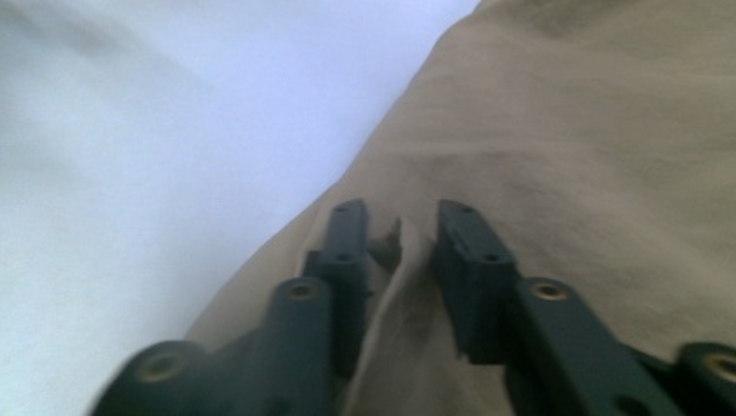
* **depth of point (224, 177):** 164 millimeters
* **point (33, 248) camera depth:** 150 millimeters
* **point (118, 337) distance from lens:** 132 millimeters
